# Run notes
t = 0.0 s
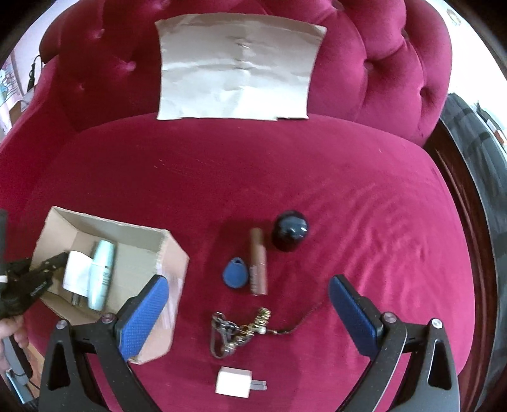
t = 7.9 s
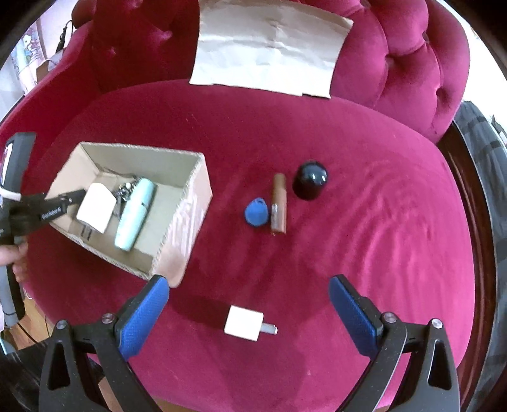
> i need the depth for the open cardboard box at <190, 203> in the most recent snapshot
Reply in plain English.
Along the camera's viewing axis, the open cardboard box at <190, 203> in the most recent snapshot is 6.6 inches out.
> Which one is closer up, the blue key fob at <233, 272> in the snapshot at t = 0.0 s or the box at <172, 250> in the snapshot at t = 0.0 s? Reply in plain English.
In the depth comparison of the blue key fob at <233, 272> in the snapshot at t = 0.0 s and the box at <172, 250> in the snapshot at t = 0.0 s, the closer one is the box.
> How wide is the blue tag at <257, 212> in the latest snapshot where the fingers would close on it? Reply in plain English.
Edge to edge, the blue tag at <257, 212> in the latest snapshot spans 1.1 inches.
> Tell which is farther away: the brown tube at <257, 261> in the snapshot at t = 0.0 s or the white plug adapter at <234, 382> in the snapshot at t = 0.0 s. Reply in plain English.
Of the brown tube at <257, 261> in the snapshot at t = 0.0 s and the white plug adapter at <234, 382> in the snapshot at t = 0.0 s, the more distant from the viewpoint is the brown tube.
